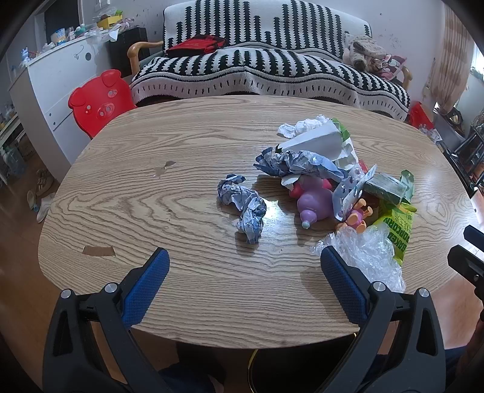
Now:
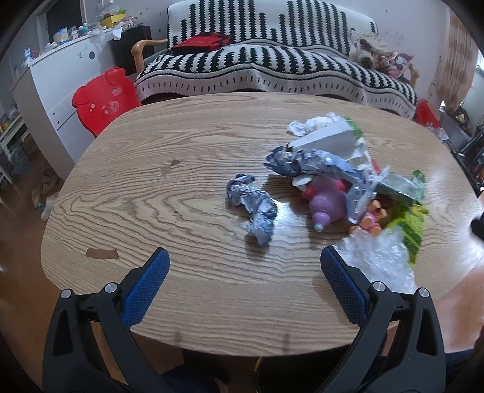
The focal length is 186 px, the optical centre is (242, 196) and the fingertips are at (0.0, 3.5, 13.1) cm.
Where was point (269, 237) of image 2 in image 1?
[257, 233]
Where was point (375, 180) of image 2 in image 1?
[362, 179]
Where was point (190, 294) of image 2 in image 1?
[183, 289]
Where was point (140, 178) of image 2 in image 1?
[135, 179]
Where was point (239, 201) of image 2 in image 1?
[230, 200]
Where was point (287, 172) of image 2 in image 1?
[276, 172]
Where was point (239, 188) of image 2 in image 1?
[229, 188]
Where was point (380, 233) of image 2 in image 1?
[366, 230]
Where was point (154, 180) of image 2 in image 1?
[149, 181]
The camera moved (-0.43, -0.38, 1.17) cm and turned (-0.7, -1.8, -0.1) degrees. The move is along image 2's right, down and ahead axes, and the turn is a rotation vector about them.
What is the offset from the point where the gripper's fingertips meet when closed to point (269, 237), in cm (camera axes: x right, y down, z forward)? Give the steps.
In image 1: (257, 233)
Lens distortion: small
Without the rotation = (257, 233) rotated by (0.7, 1.8, 0.1) degrees = (263, 231)
Shift in x = 263 - 269 = -6 px, too small to triangulate
Depth ≈ 18.4 cm
Right of the camera = (x - centre x) * depth / focal length = (269 - 242) * 18.4 / 186 = 2.7 cm
Down from the camera = (y - centre y) * depth / focal length = (237 - 196) * 18.4 / 186 = 4.1 cm
Offset = (right, down, depth) - fingertips = (2.7, 4.1, 18.4) - (0.0, 3.5, 13.1) = (2.7, 0.6, 5.3) cm
If I closed now, would that point be between the fingertips? no
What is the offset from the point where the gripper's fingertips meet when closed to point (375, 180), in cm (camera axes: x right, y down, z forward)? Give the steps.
In image 1: (362, 179)
Lens distortion: too large to triangulate
Depth ≈ 18.7 cm
Right of the camera ≈ 16.4 cm
Down from the camera ≈ -2.0 cm
Offset = (right, down, depth) - fingertips = (16.4, -2.0, 18.7) - (0.0, 3.5, 13.1) = (16.4, -5.5, 5.6) cm
If I closed now, would that point be between the fingertips? no
